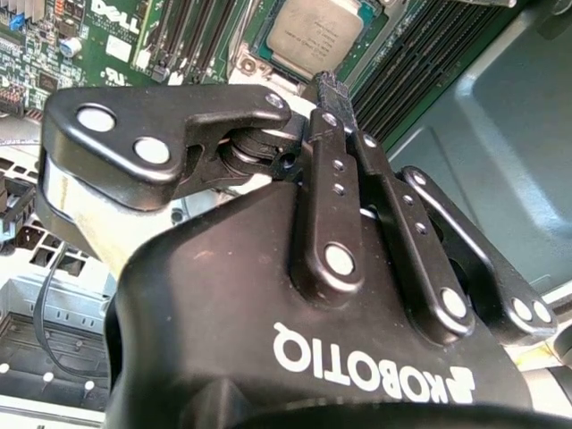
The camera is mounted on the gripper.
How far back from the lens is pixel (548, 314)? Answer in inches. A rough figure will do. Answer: ~3 in
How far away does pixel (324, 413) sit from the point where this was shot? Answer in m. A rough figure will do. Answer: ~0.05 m
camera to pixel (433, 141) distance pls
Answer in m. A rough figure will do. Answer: ~0.22 m
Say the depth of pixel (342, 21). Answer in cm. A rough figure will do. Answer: ~19 cm
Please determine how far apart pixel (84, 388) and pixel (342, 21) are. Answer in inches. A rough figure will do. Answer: ~12 in
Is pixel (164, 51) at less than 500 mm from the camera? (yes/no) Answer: yes
